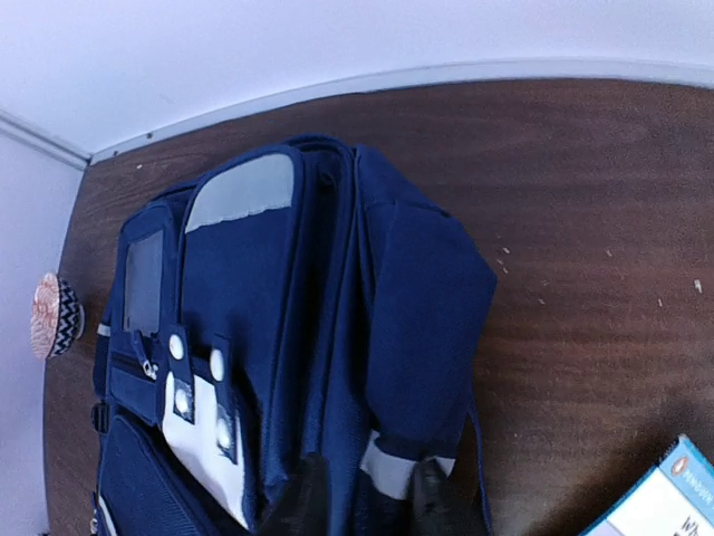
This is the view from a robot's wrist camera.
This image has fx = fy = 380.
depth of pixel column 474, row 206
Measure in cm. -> 25.2 centimeters
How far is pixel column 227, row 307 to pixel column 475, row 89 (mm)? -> 245 millimeters
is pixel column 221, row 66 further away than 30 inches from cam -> no
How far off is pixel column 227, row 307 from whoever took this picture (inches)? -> 7.0 inches
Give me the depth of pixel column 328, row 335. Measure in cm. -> 13.7 centimeters
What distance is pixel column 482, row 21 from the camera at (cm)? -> 23.8 centimeters
